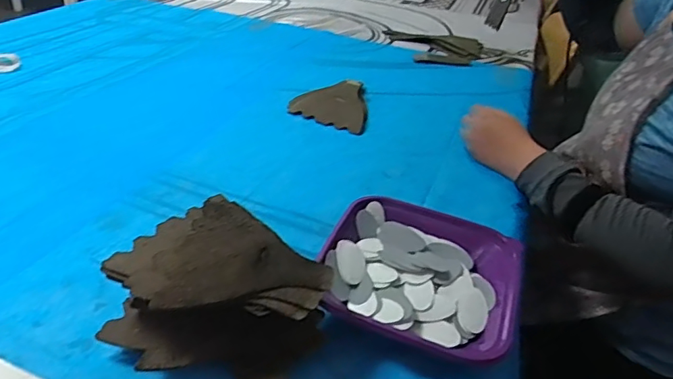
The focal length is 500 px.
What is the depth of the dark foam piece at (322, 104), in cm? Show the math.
Opposite edges: (288, 102), (365, 127)
Physical size ≈ 13.8 cm
Size in the image = √((365 − 288)² + (127 − 102)²) = 81 px
Distance from the camera = focal length × physical size ÷ size in the image = 500 × 13.8 ÷ 81 = 85.2 cm
